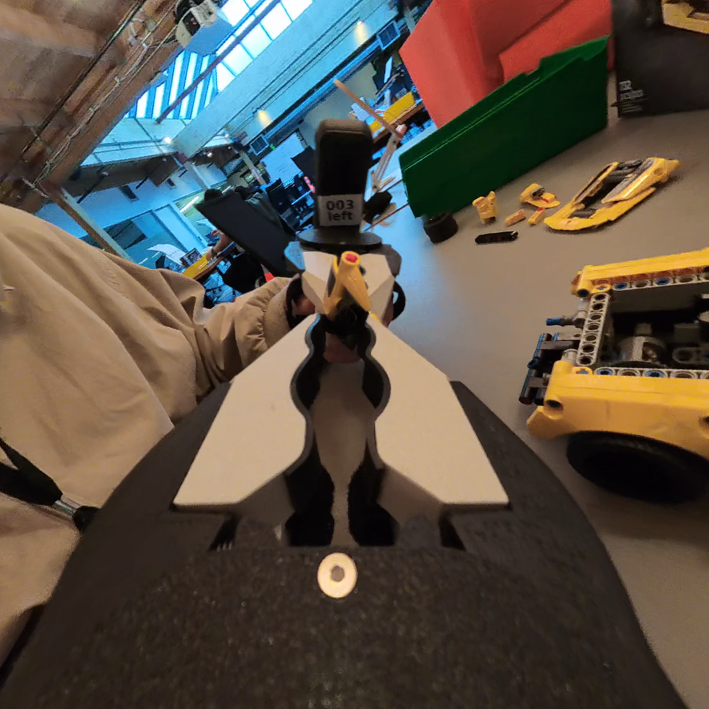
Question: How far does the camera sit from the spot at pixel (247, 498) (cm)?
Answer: approximately 6.4 cm

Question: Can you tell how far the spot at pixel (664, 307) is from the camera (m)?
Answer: approximately 0.172 m

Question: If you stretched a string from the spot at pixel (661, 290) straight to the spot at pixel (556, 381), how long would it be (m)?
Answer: approximately 0.077 m

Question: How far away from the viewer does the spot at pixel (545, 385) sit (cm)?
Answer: approximately 17.8 cm

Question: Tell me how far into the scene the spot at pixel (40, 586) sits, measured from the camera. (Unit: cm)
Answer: approximately 20.8 cm

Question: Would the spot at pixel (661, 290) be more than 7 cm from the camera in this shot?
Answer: yes

